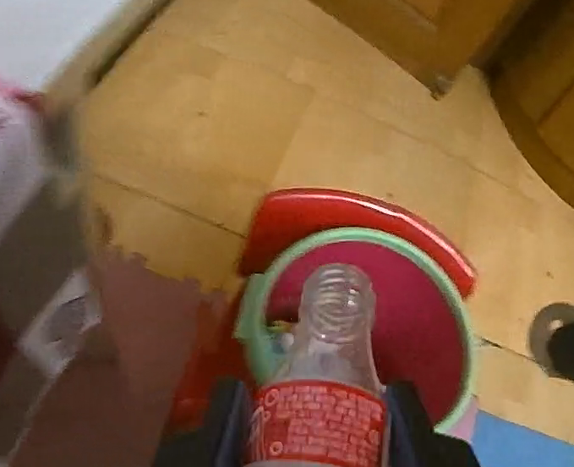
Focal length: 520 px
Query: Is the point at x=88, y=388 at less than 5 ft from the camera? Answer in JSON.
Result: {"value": true}
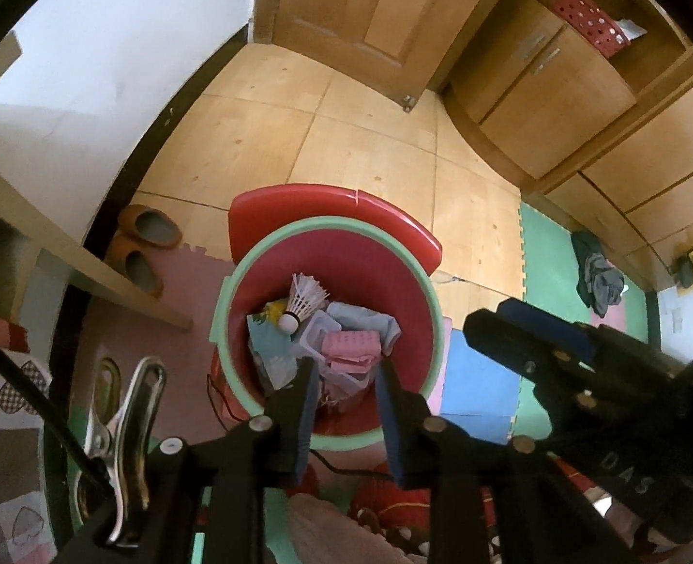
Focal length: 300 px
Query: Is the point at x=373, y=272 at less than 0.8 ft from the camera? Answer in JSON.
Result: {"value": false}
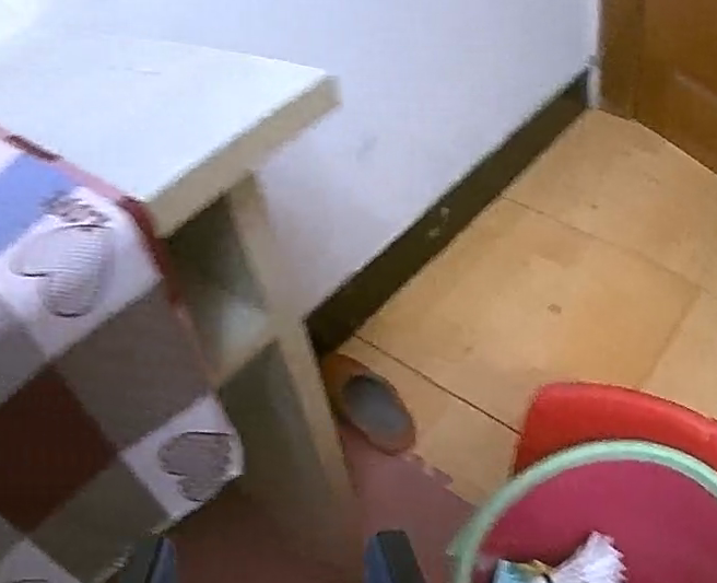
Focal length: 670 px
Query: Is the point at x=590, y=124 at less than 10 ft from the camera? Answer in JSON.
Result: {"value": true}
